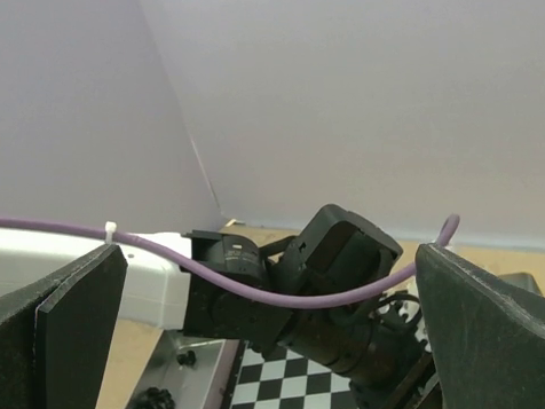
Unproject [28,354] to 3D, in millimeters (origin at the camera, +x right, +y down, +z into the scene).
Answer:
(-45, 28, 92)

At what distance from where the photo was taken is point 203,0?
879 mm

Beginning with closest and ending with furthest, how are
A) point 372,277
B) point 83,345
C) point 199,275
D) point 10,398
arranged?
point 10,398 < point 83,345 < point 199,275 < point 372,277

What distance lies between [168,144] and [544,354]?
1014 mm

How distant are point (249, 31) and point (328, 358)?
2.071ft

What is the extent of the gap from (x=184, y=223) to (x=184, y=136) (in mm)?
189

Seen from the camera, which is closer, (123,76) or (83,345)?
(83,345)

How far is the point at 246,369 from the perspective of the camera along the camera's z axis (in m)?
0.664

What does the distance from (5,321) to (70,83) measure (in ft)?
2.898

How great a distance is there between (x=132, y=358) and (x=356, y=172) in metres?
0.484

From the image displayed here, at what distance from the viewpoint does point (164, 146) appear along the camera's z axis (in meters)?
1.037

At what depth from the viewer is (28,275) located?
321 millimetres

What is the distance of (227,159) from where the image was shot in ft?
3.472

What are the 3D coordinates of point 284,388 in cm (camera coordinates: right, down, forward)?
(1.5, 22.7, 61.2)

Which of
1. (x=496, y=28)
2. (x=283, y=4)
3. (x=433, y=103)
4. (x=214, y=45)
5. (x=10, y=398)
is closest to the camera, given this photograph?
(x=10, y=398)

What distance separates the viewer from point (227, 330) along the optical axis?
1.179 feet

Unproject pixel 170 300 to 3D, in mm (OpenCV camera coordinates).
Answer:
(-70, 66, 341)

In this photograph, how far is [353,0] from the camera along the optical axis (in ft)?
2.346

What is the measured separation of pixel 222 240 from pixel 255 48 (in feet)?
1.832

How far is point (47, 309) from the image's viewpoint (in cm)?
9.9

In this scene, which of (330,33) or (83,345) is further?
(330,33)

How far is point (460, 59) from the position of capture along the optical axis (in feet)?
2.181
